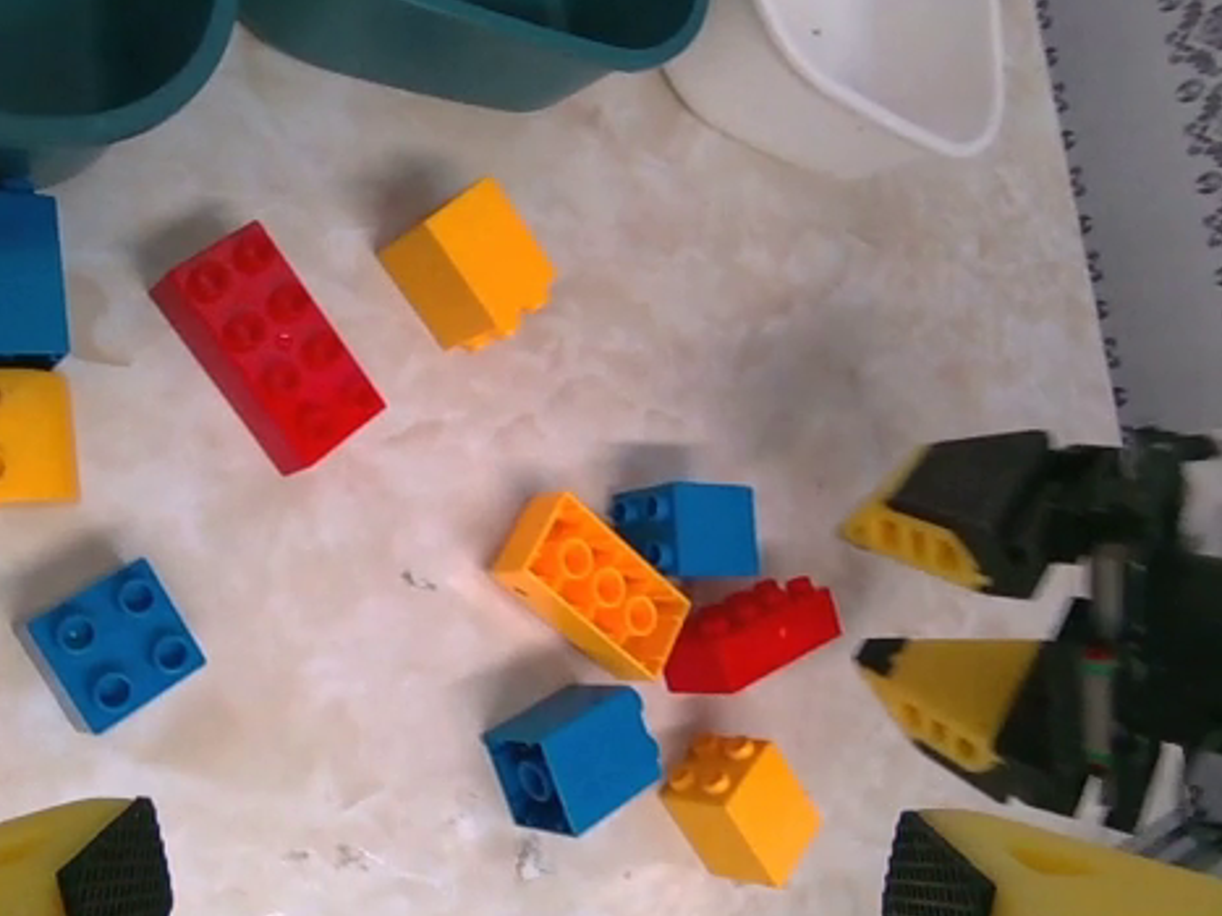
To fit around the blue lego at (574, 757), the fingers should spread 4.9 cm.
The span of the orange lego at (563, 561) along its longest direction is 6.7 cm.
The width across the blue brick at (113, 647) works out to 3.2 cm.
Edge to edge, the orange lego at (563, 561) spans 3.6 cm.
